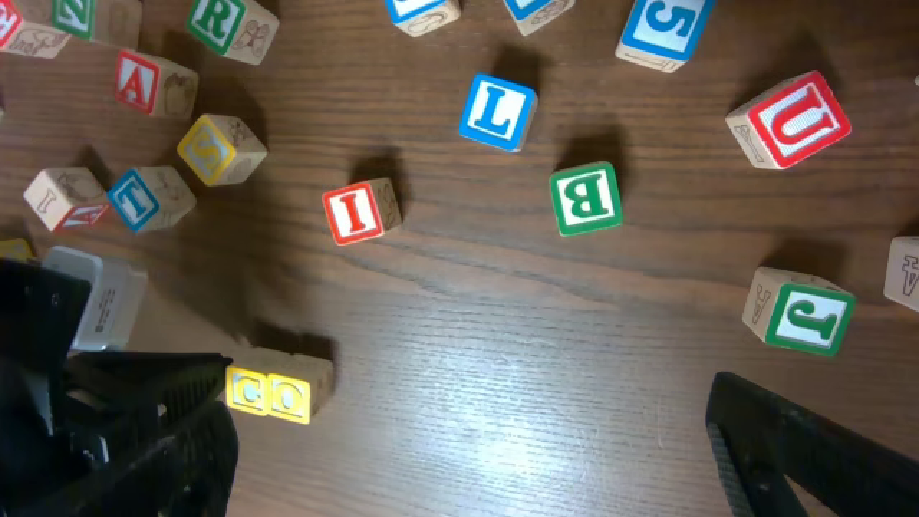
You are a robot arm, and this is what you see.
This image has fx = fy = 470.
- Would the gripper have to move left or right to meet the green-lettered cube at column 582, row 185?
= right
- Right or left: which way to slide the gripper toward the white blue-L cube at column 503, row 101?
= right
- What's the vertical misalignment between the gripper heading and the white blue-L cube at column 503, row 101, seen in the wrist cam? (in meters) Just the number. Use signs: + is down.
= -0.047
